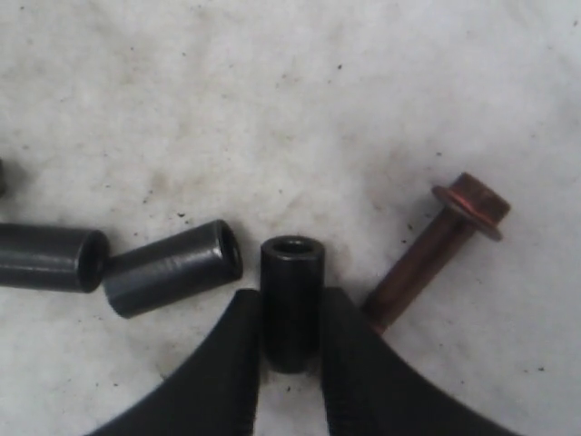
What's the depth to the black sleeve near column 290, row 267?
4.4 in.
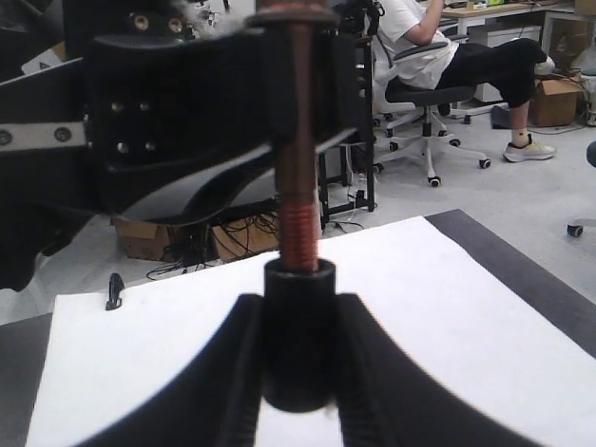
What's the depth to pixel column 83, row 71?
5.1 in.
